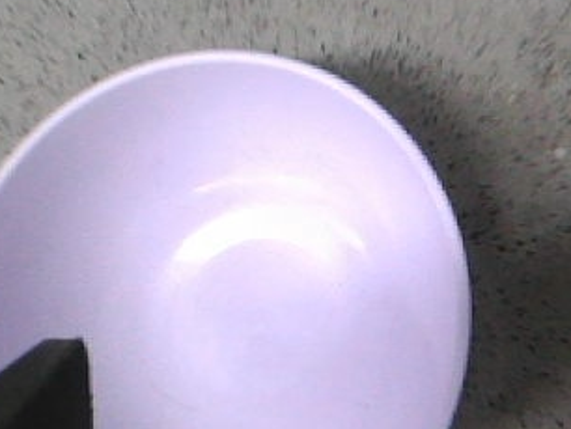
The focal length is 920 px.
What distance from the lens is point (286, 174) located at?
9.99 inches

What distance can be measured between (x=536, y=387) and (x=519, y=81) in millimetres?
86

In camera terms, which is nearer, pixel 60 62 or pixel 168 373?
pixel 168 373

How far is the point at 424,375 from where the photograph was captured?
21.1cm

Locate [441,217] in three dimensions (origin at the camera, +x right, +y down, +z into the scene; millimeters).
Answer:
(33, 1, 195)

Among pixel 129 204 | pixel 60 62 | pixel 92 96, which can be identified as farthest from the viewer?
pixel 60 62

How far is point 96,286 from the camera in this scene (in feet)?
0.859

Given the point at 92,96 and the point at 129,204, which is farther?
the point at 129,204

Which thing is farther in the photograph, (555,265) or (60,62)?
(60,62)

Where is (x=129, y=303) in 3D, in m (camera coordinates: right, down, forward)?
(-0.042, 0.024, 0.262)

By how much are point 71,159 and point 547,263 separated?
0.427 feet

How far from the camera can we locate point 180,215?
26.3 cm

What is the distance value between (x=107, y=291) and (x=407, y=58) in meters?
0.108

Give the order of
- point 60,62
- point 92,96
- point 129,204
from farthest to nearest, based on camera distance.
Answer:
point 60,62 > point 129,204 > point 92,96

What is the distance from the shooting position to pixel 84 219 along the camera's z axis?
0.261 m

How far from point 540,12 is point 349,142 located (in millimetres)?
79

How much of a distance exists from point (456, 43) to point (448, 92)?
15 mm

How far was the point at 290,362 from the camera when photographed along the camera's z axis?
249 millimetres

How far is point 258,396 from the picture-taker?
0.248 metres

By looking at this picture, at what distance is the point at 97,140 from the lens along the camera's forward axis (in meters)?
0.253

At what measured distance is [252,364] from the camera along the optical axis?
9.94 inches

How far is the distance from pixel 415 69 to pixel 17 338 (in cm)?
13.1

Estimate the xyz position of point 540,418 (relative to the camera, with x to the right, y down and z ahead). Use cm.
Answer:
(6.6, 5.3, 24.0)
